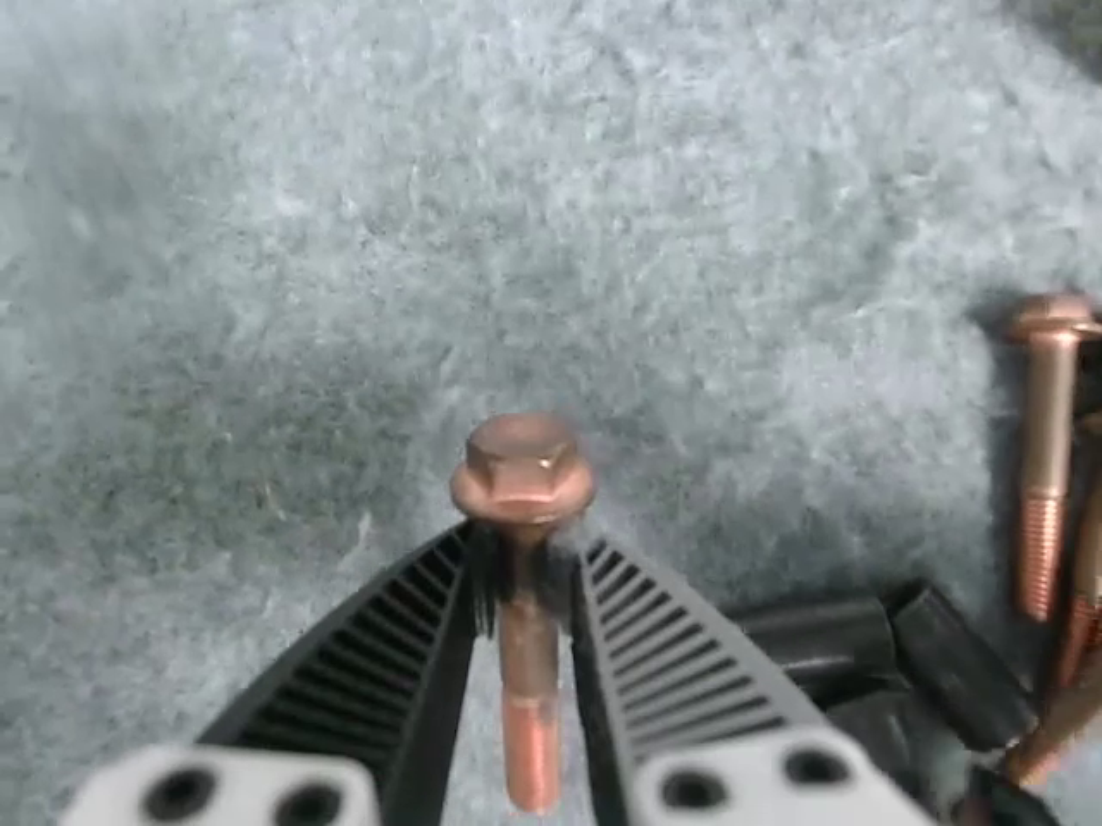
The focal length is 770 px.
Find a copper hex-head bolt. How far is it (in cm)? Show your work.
Location: (1054, 322)
Opposite edges: (1056, 295), (1056, 579)
Span in pixels = 579 − 295 = 284 px
Physical span ≈ 6.7 cm
Distance from the camera = focal length × physical span ÷ span in pixels = 770 × 6.7 ÷ 284 = 18.2 cm
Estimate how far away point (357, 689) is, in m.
0.091
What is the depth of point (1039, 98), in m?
0.202
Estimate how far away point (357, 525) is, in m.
0.190
